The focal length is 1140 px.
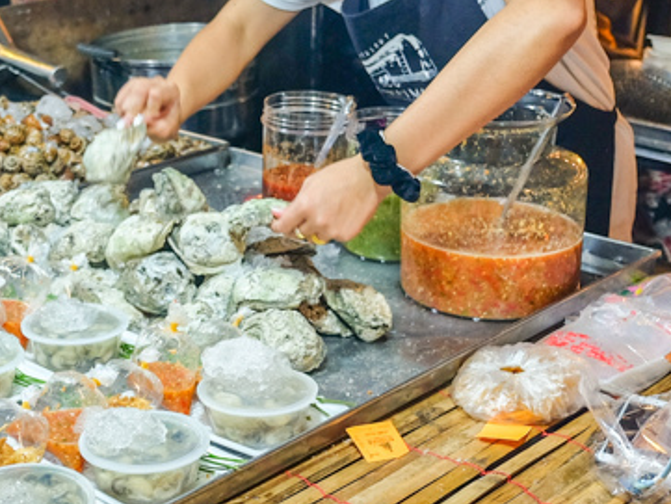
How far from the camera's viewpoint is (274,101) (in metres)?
2.34

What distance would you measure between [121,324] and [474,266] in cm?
57

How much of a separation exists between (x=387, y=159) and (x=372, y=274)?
43 centimetres

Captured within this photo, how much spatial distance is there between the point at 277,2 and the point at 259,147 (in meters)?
1.16

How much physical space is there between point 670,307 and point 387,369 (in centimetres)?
52

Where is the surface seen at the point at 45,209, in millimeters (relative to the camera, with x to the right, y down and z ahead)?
(-558, -82, 2158)

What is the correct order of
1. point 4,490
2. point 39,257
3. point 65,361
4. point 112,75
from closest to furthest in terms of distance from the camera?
1. point 4,490
2. point 65,361
3. point 39,257
4. point 112,75

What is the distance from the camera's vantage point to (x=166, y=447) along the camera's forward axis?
141cm

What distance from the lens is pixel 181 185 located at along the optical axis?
2.14 m

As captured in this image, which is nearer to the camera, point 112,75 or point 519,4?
point 519,4

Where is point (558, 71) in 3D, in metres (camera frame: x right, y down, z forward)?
(0.43, -0.36, 2.32)

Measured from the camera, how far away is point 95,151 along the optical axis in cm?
234

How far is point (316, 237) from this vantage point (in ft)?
5.81

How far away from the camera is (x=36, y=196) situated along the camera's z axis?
85.5 inches

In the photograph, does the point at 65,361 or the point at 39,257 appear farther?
the point at 39,257

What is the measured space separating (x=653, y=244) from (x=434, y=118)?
98.8 inches

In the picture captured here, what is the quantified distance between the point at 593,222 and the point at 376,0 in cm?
73

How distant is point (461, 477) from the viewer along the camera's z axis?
5.04 feet

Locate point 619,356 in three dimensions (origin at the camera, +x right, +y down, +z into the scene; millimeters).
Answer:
(429, 158, 1818)

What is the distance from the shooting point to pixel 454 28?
222 cm

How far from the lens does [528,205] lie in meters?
1.97

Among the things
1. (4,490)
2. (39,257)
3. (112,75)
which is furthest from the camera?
(112,75)

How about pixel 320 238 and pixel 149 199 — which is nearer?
pixel 320 238
